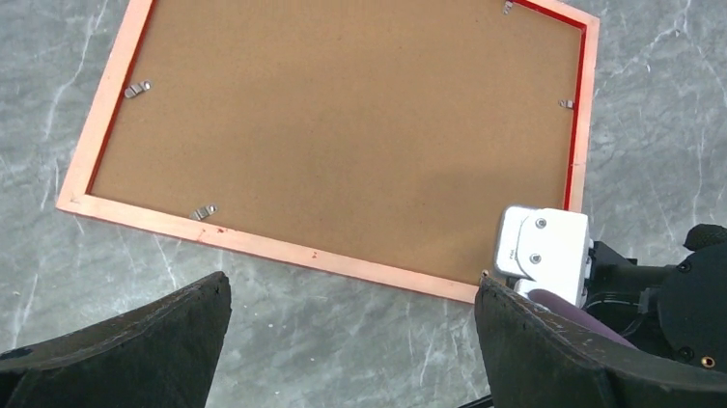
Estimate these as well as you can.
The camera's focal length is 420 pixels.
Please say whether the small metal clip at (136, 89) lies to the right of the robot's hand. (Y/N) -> N
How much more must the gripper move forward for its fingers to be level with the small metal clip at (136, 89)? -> Around 22.3 centimeters
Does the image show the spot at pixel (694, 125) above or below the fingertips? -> Above
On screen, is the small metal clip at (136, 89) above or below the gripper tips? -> Above
